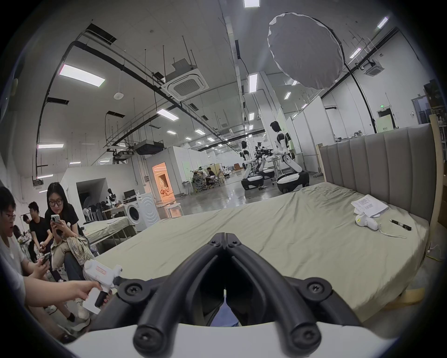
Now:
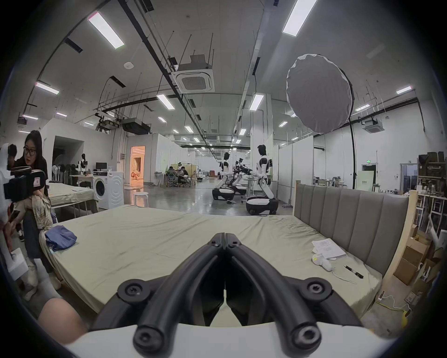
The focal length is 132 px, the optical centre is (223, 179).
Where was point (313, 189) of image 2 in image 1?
[337, 147]
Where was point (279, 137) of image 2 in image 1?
[289, 110]
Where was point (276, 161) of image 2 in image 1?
[294, 133]
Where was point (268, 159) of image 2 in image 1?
[284, 134]
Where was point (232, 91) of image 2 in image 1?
[226, 81]
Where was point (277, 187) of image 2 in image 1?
[303, 158]
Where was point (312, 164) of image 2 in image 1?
[330, 126]
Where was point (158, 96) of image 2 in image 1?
[159, 112]
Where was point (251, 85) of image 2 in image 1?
[241, 69]
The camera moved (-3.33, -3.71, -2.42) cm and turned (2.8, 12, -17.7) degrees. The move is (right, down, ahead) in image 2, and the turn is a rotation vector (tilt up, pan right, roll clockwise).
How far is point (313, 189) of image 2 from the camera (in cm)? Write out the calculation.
Same point in image 1: (337, 147)
Lens distortion: too large to triangulate
Estimated depth ≈ 92.6 cm
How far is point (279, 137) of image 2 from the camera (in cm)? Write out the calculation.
Same point in image 1: (289, 110)
Lens distortion: too large to triangulate
Estimated depth ≈ 955.6 cm
